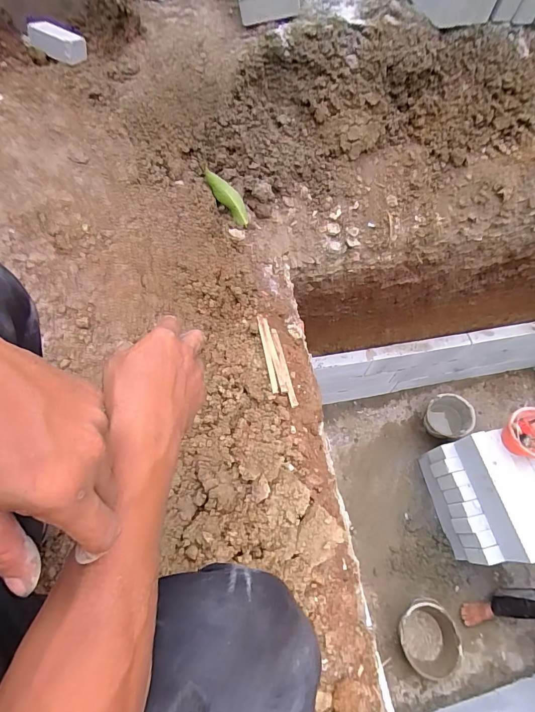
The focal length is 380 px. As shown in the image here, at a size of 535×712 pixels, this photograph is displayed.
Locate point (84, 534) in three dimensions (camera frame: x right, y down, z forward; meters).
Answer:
(-0.099, 0.096, 0.203)

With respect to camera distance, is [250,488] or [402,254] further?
[402,254]

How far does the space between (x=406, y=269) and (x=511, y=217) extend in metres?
0.41

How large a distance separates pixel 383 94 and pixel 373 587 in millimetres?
2280

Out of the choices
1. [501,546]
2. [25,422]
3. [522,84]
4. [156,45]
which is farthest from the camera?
[501,546]

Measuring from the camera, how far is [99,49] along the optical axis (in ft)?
4.40

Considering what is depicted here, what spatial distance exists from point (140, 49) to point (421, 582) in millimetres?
2652

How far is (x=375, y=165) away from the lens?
134.1 centimetres

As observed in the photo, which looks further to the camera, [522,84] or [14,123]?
[522,84]

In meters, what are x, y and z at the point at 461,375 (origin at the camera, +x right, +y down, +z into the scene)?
(1.244, 0.124, 2.402)

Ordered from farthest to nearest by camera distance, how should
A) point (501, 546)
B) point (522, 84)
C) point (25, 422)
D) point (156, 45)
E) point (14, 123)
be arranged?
point (501, 546) > point (522, 84) > point (156, 45) > point (14, 123) > point (25, 422)

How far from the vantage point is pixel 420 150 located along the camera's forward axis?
4.397 feet

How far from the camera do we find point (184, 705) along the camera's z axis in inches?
9.63

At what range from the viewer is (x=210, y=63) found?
1.16 meters

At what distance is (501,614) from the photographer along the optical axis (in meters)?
1.85

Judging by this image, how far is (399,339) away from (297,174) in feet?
3.48

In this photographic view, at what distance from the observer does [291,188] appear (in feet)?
4.29

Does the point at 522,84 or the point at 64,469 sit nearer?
the point at 64,469

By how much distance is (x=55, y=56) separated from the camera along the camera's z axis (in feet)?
4.26

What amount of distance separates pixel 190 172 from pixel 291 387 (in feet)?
2.42

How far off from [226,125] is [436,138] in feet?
2.44

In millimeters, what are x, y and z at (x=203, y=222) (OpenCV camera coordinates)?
(-186, -393, 1099)

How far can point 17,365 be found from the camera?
0.657 ft
